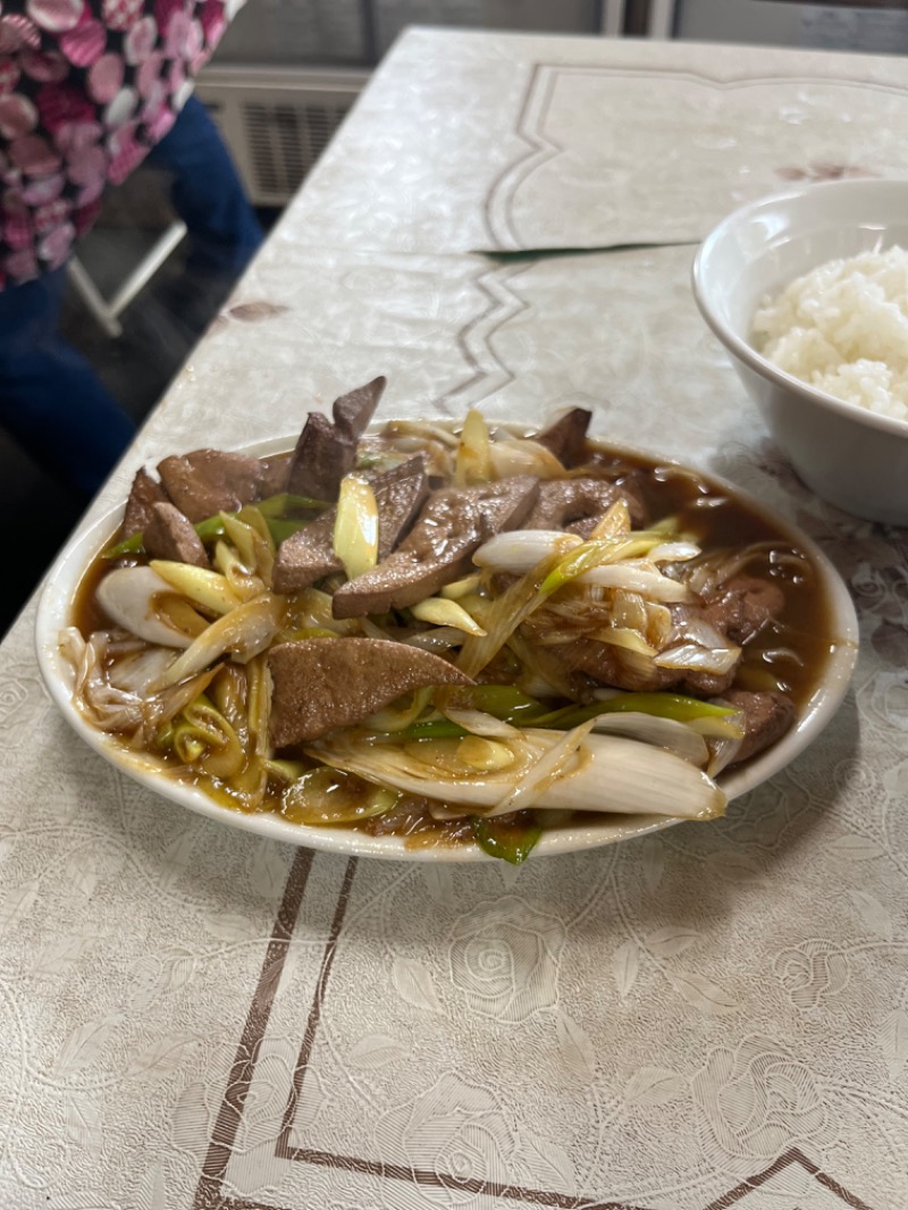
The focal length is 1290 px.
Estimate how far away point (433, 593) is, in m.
0.420
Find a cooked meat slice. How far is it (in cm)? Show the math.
Position in the image: (345, 682)
Opposite edges: (272, 699), (447, 661)
Size in the image = √((447 - 272)² + (699 - 661)²) = 179 px
Physical size ≈ 5.4 cm
Depth = focal length · physical size / size in the image = 1290 · 5.4 / 179 = 38.9 cm
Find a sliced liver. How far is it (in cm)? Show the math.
Position in the image: (439, 546)
Opposite edges: (336, 616), (534, 478)
Size in the image = √((534 - 336)² + (616 - 478)²) = 241 px
Physical size ≈ 8.0 cm
Depth = focal length · physical size / size in the image = 1290 · 8.0 / 241 = 42.8 cm
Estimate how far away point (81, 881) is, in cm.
40.9
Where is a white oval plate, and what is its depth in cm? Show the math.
Position in the image: (393, 843)
Opposite edges: (53, 698), (829, 716)
Size in the image = √((829 - 53)² + (716 - 698)²) = 776 px
Physical size ≈ 24.0 cm
Depth = focal length · physical size / size in the image = 1290 · 24.0 / 776 = 39.9 cm
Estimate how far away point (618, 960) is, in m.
0.389
